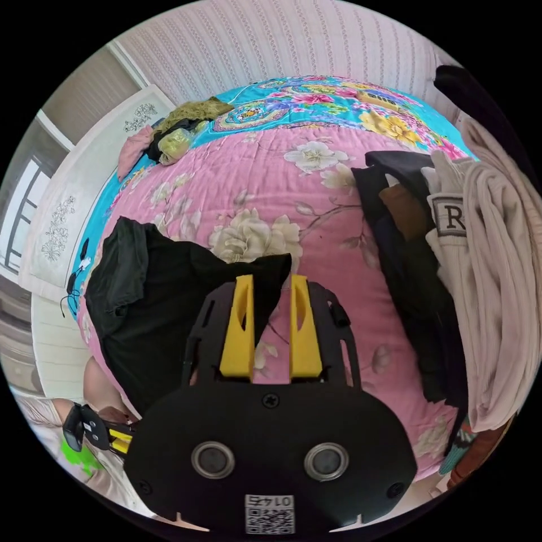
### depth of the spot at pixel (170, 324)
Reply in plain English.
That's 28.7 centimetres.

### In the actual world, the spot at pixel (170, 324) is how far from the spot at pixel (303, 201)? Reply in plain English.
About 37.0 centimetres.

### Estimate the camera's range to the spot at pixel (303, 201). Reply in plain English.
It's roughly 28.9 centimetres from the lens.

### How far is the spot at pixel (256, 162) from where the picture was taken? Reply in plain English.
Looks like 35.2 centimetres.

